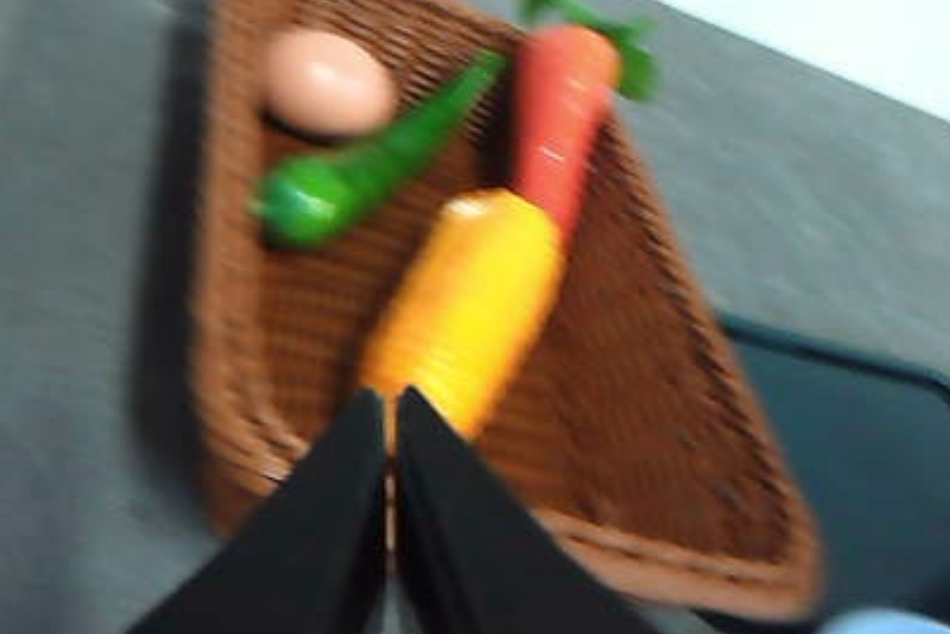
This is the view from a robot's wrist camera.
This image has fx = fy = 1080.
Operator: On which side of the gripper does the brown wicker basket at 682,428 appear in the picture, right or left?
Robot: right
Operator: Relative to the brown wicker basket at 682,428, which way is the corn in the photo: right or left?
Robot: left
Operator: Estimate from the photo: is the green pepper more than 100 millimetres from the gripper's fingertips in a straight line?
Robot: yes
Operator: Toward the corn, does the brown wicker basket at 682,428 need to move up or down in the image?
Robot: up
